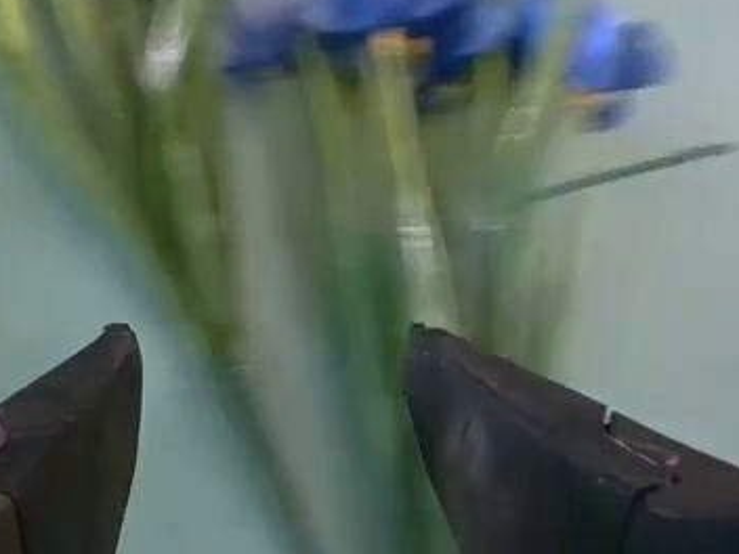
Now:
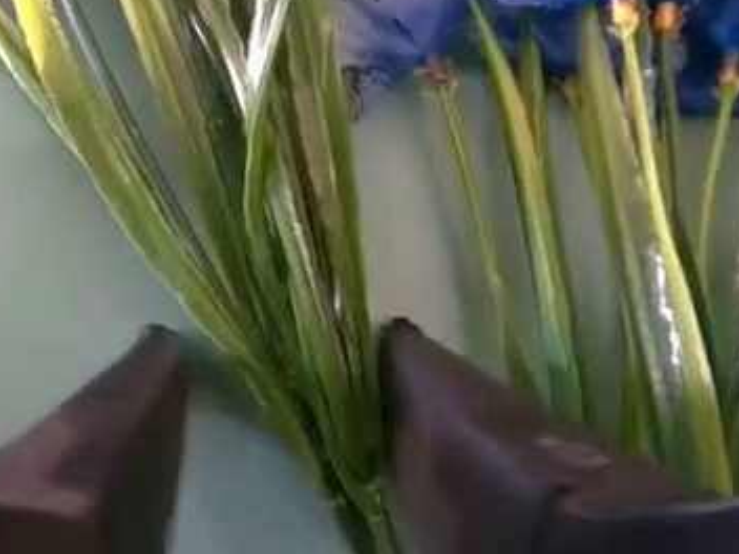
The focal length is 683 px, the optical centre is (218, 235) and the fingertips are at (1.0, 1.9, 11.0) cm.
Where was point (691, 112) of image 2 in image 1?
[432, 109]
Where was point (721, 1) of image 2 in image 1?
[448, 37]
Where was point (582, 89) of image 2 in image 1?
[364, 86]
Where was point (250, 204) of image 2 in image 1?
[158, 152]
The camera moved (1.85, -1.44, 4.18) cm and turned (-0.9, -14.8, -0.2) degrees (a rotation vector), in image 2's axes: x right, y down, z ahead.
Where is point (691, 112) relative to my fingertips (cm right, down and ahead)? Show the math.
Same point in image 1: (432, 109)
Lens distortion: too large to triangulate
Depth ≈ 10.1 cm
Right of the camera = (x - centre x) * depth / focal length = (691 - 218) * 10.1 / 683 = 7.0 cm
Down from the camera = (y - centre y) * depth / focal length = (112 - 235) * 10.1 / 683 = -1.8 cm
Offset = (right, down, depth) - fingertips = (7.0, -1.8, 10.1) - (1.0, 1.9, 11.0) = (6.0, -3.7, -0.9) cm
Between the fingers? no
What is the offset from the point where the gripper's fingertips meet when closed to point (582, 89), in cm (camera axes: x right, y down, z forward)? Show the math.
Same point in image 1: (364, 86)
Lens distortion: small
Without the rotation = (364, 86) rotated by (0.9, 14.8, 0.2) degrees = (566, 61)
Shift in y = 61 - 89 = -28 px
Pixels from centre = 61 - 235 = -174 px
Depth = (focal length * move down - pixels from centre * move ahead) / shift = (683 * (-1.44) - (-174) * 4.18) / (-28) = (-983.52 - (-727.32)) / (-28) = -256.2 / (-28) = 9.2 cm
Right of the camera = (x - centre x) * depth / focal length = (582 - 218) * 9.2 / 683 = 4.9 cm
Down from the camera = (y - centre y) * depth / focal length = (89 - 235) * 9.2 / 683 = -2.0 cm
Offset = (right, down, depth) - fingertips = (4.9, -2.0, 9.2) - (1.0, 1.9, 11.0) = (3.9, -3.9, -1.8) cm
Between the fingers? no
